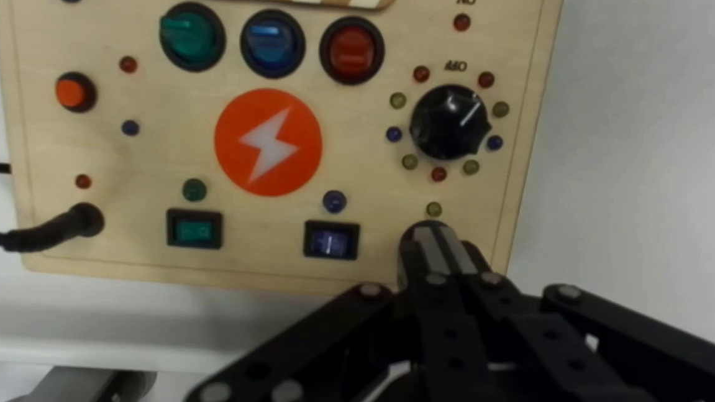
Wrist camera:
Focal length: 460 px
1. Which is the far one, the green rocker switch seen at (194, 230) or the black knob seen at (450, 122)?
green rocker switch
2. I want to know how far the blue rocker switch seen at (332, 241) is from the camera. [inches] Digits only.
6.8
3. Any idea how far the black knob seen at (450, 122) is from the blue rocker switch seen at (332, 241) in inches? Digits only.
2.5
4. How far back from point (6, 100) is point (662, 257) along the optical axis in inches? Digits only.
1.6
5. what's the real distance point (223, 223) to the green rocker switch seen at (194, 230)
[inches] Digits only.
0.4
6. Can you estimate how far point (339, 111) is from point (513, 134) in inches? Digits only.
2.5
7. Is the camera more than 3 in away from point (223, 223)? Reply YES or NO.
YES
